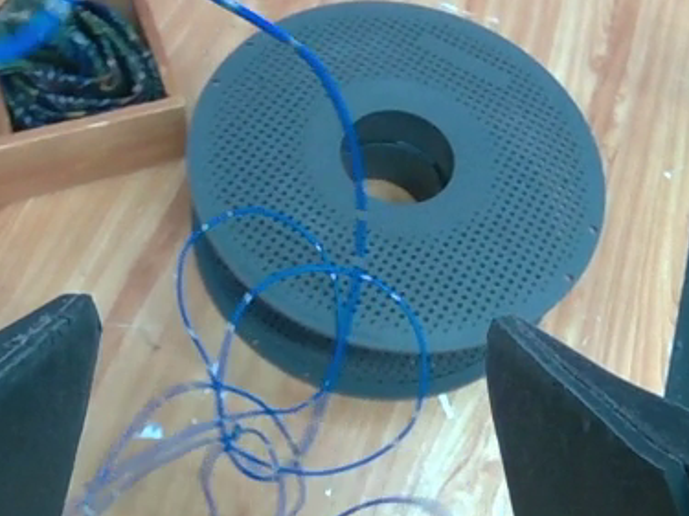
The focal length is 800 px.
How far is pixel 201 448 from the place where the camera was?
14.44 inches

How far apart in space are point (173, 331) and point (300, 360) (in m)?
0.07

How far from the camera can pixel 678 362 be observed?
430mm

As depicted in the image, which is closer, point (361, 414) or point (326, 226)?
point (326, 226)

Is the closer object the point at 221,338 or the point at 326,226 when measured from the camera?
the point at 326,226

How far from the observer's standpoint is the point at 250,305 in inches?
14.50

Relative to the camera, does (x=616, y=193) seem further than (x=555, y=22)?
No

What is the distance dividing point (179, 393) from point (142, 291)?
5.8 centimetres

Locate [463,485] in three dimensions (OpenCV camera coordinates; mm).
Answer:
(54, 105, 376)

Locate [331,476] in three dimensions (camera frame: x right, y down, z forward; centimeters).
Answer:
(-0.7, 10.0, 37.0)

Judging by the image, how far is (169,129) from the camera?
41.1cm

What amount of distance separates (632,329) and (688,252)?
0.07 m

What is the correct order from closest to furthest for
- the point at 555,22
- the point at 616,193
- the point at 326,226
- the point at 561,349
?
the point at 561,349 < the point at 326,226 < the point at 616,193 < the point at 555,22

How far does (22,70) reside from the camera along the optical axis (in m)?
0.38

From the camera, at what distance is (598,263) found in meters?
0.44

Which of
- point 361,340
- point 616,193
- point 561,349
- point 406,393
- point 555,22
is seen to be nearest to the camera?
point 561,349

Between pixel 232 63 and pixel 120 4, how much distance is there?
3.65 inches

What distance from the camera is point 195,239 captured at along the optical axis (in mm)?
397

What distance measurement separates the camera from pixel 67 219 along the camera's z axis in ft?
1.35

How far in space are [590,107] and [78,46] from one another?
306 mm

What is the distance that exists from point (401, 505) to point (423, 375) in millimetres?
61

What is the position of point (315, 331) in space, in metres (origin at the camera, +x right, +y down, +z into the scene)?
(-0.013, 0.030, 0.334)

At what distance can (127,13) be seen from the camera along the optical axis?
438mm
